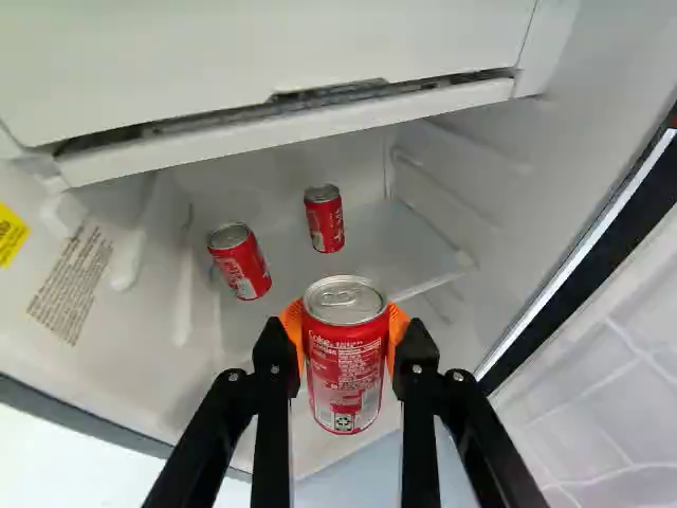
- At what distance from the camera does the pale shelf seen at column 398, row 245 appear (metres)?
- approximately 0.45 m
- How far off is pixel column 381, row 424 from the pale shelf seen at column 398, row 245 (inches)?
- approximately 16 in
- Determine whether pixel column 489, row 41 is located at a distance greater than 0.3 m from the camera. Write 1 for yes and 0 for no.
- 0
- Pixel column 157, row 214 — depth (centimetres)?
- approximately 27 cm
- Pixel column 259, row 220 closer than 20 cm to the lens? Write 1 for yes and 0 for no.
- 0
